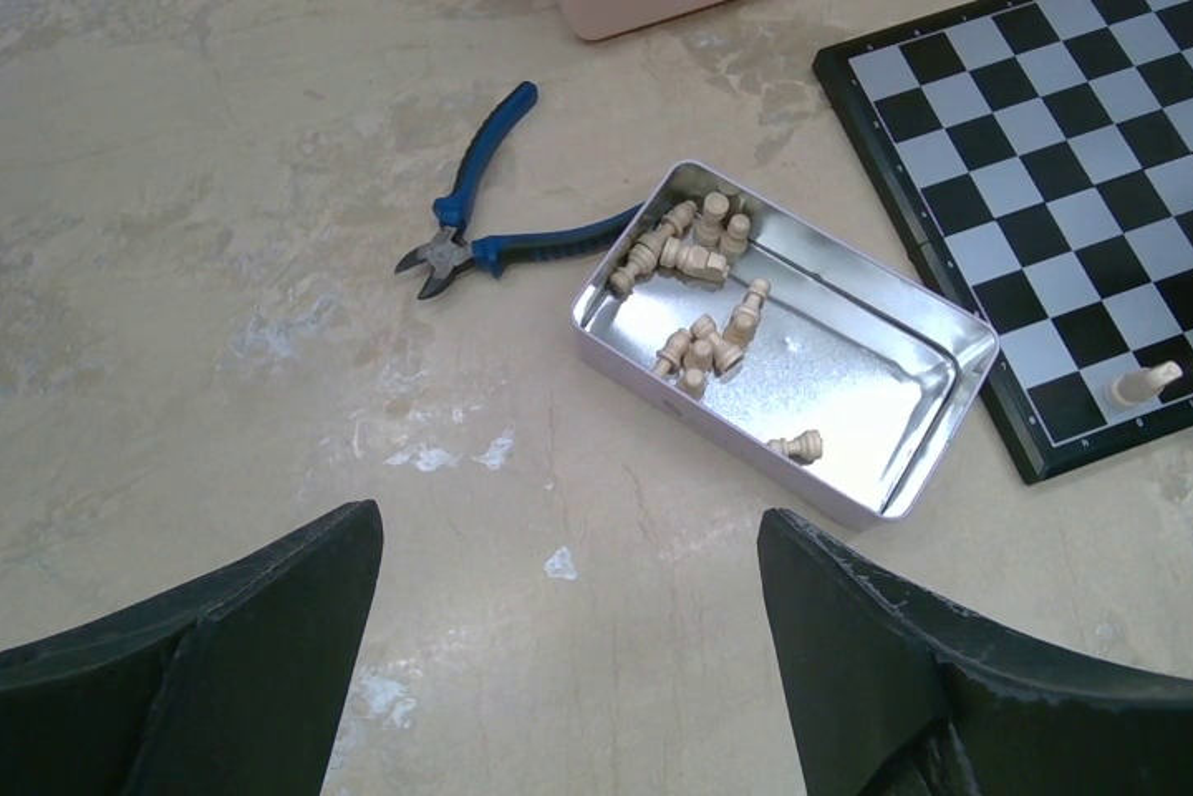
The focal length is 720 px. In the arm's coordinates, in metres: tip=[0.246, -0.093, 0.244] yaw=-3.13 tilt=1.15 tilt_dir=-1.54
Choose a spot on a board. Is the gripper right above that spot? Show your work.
Board: at (1086, 183)
Spot straight below the gripper: (606, 588)
Gap right in the picture ~ 0.279 m
Gap up in the picture ~ 0.225 m
Picture right, in the arm's axes = (cos(yaw), sin(yaw)) = (cos(-3.13), sin(-3.13)) = (-1.000, -0.012)
Picture up, in the arm's axes = (-sin(yaw), cos(yaw)) = (0.012, -1.000)
Move = gap right * picture right + gap up * picture up = 0.279 * (-1.000, -0.012) + 0.225 * (0.012, -1.000) = (-0.276, -0.228) m
Goal = tip + move = (0.246, -0.093) + (-0.276, -0.228) = (-0.030, -0.321) m
Distance to move = sqrt((-0.276)**2 + (-0.228)**2) = 0.358 m
Lined up (within 0.02 m)? 0.358 >= 0.02, so no
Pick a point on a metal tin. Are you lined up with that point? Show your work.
Metal tin: at (887, 390)
Spot straight below the gripper: (606, 588)
Gap right in the picture ~ 0.155 m
Gap up in the picture ~ 0.105 m
Picture right, in the arm's axes = (cos(yaw), sin(yaw)) = (cos(-3.13), sin(-3.13)) = (-1.000, -0.012)
Picture up, in the arm's axes = (-sin(yaw), cos(yaw)) = (0.012, -1.000)
Move = gap right * picture right + gap up * picture up = 0.155 * (-1.000, -0.012) + 0.105 * (0.012, -1.000) = (-0.154, -0.107) m
Goal = tip + move = (0.246, -0.093) + (-0.154, -0.107) = (0.092, -0.200) m
Distance to move = sqrt((-0.154)**2 + (-0.107)**2) = 0.188 m
Lined up (within 0.02 m)? 0.188 >= 0.02, so no
